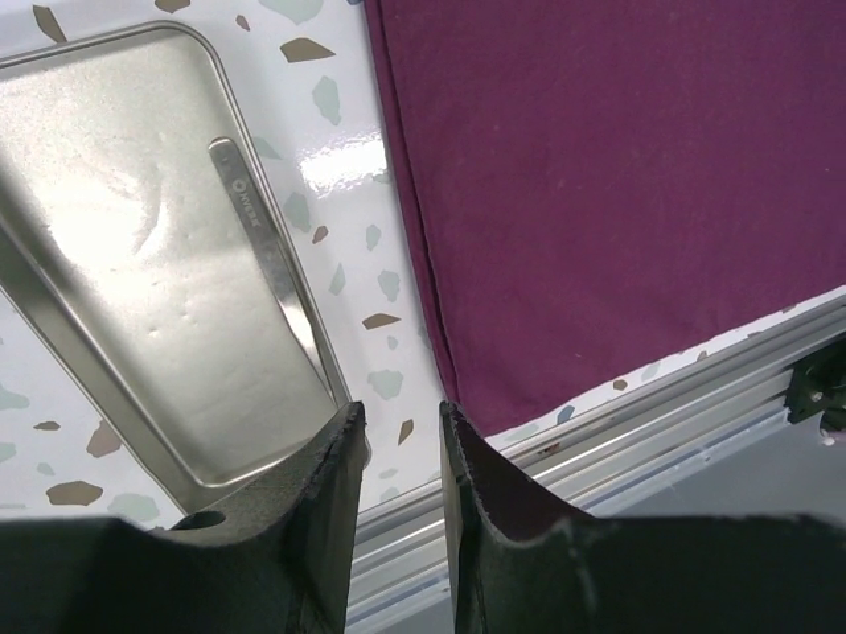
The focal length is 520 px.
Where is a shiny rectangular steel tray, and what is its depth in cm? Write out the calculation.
Location: (148, 263)
Opposite edges: (24, 315), (278, 213)
Span in pixels = sqrt((278 - 24)**2 + (315 - 213)**2) = 274 px
True span ~ 10.1 cm
Depth = focal length * true span / span in pixels = 520 * 10.1 / 274 = 19.2 cm
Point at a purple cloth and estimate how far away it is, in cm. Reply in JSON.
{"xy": [621, 171], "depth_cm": 25.4}
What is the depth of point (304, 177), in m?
0.20
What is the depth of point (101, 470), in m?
0.23
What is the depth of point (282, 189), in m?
0.20
